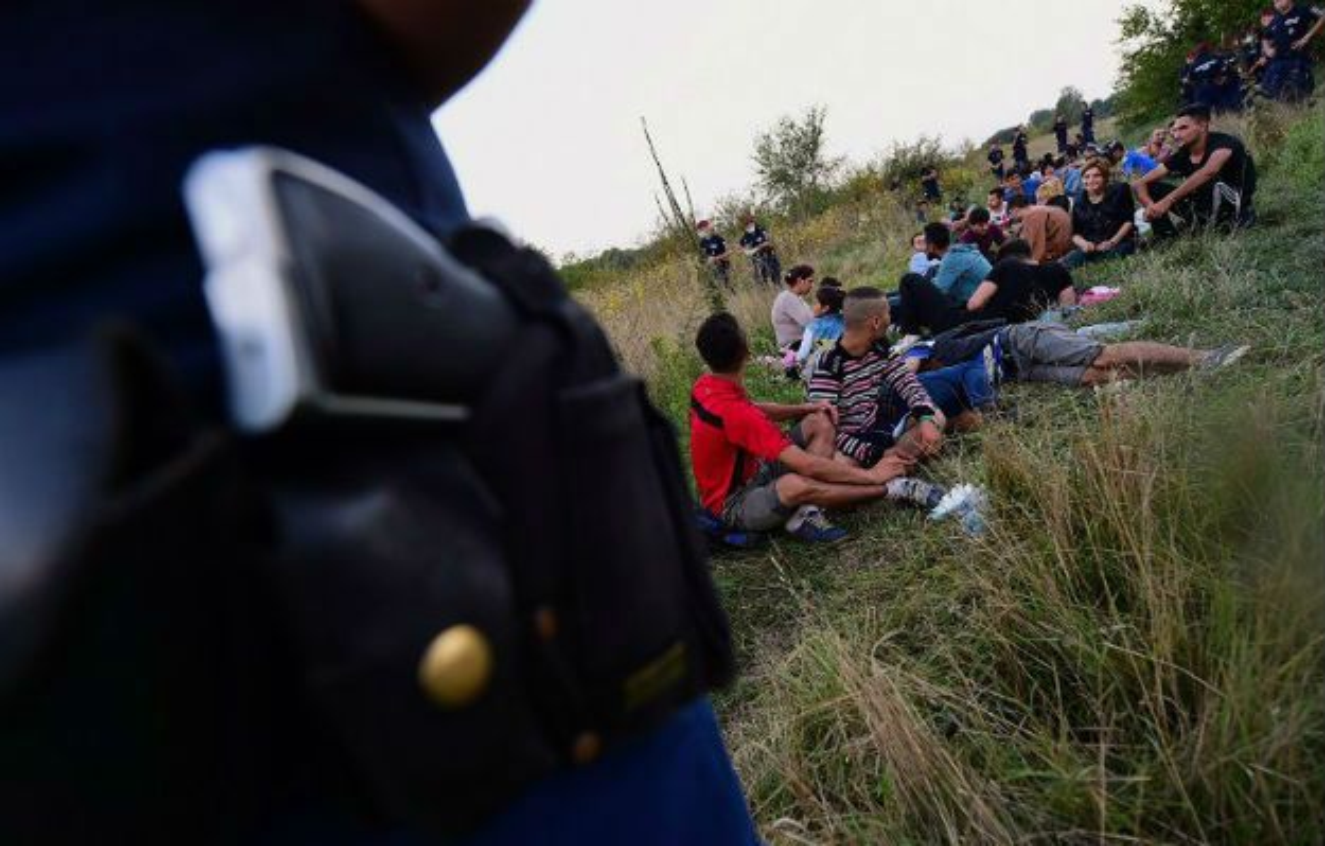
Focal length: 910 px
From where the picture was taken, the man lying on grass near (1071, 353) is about 4.0 m away.
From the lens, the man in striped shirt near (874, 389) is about 4.2 m away.
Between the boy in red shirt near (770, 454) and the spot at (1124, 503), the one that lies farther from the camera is the boy in red shirt near (770, 454).
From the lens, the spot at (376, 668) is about 1.0 m away.
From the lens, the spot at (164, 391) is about 1.0 m away.
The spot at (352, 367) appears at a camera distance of 1.0 m.
